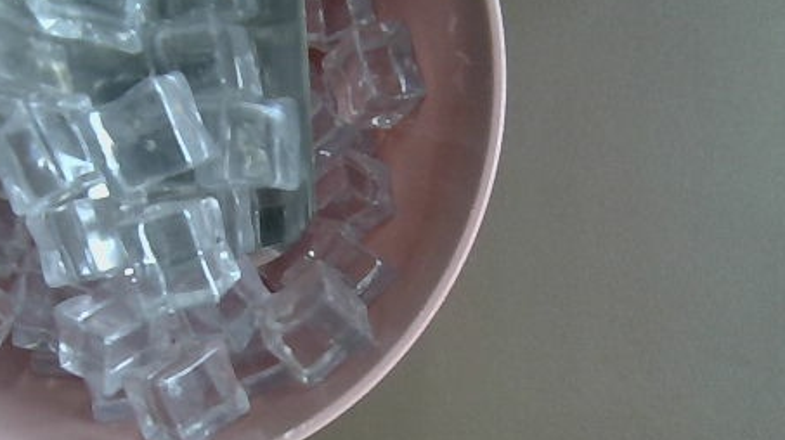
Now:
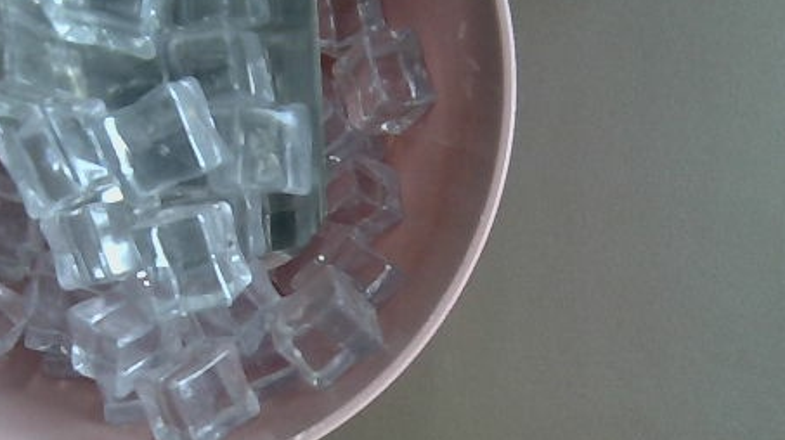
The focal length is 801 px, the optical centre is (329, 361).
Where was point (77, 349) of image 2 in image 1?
[64, 346]
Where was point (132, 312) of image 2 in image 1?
[120, 309]
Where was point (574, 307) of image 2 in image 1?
[567, 302]
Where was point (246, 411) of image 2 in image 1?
[236, 408]
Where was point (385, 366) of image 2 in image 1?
[375, 362]
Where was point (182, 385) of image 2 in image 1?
[170, 383]
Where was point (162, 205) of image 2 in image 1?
[148, 200]
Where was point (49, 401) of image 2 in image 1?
[37, 399]
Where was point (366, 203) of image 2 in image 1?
[356, 198]
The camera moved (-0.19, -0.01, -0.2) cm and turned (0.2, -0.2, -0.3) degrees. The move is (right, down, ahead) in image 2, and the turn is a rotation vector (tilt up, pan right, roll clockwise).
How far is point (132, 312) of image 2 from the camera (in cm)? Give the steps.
Same point in image 1: (120, 309)
Lens distortion: small
With the camera's turn undone = (120, 309) rotated by (-0.2, 0.2, 0.3) degrees = (123, 311)
Parallax in x = 123 - 132 = -9 px, too small to triangulate
Depth by eye ≈ 21.0 cm
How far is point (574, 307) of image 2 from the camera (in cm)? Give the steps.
Same point in image 1: (567, 302)
Lens distortion: small
With the camera's turn undone = (567, 302) rotated by (-0.2, 0.2, 0.3) degrees = (570, 306)
Parallax in x = 570 - 574 = -4 px, too small to triangulate
Depth by eye ≈ 30.3 cm
